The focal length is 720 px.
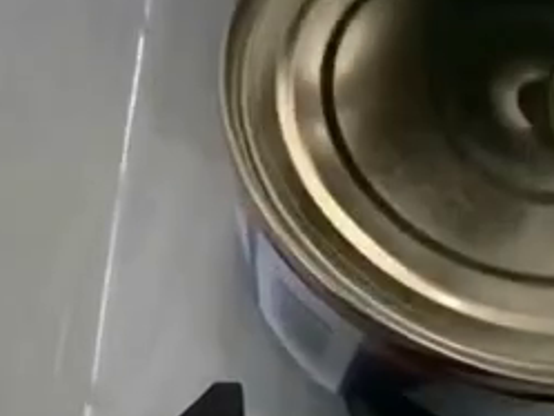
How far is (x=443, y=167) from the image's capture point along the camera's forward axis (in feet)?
0.278

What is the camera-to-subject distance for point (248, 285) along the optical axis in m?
0.127

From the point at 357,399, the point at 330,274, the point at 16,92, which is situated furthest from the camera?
the point at 16,92

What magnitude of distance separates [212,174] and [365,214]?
63mm

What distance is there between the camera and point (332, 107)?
0.088 meters

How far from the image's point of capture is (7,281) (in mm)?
125

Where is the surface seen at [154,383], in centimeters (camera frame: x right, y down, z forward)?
(-2.1, 2.9, 11.8)

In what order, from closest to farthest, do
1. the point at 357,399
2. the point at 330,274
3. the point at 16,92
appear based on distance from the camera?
the point at 330,274, the point at 357,399, the point at 16,92

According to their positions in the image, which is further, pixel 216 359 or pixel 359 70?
pixel 216 359

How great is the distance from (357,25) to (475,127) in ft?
0.065

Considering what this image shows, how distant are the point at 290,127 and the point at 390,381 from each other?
3.5 centimetres

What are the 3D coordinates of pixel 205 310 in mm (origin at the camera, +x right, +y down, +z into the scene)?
(-13, 18, 125)

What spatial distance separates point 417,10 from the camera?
0.096 m

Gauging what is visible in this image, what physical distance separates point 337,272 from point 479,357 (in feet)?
0.056

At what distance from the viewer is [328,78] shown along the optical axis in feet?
0.294

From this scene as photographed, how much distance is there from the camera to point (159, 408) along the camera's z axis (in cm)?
11.6

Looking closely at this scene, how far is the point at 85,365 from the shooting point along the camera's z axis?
0.118m

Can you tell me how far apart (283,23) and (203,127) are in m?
0.055

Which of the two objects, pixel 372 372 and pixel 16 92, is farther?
pixel 16 92

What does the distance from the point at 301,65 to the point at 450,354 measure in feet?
0.128

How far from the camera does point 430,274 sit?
0.078m

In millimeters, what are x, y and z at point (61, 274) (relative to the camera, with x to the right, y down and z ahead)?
(-38, 12, 126)
